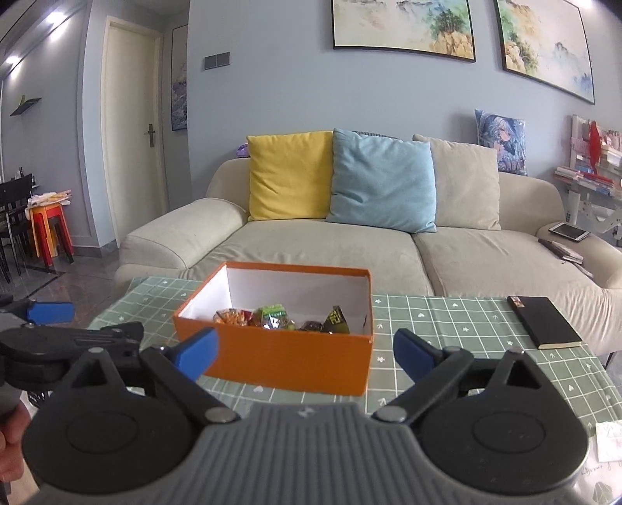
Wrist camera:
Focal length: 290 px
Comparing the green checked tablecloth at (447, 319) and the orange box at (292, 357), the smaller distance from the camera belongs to the orange box.
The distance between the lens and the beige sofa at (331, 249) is 36.0 inches.
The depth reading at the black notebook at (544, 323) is 19.4 inches.
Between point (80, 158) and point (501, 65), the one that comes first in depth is point (501, 65).
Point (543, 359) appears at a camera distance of 16.1 inches.
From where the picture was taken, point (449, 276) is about 29.9 inches away.
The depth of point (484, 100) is 46.7 inches.
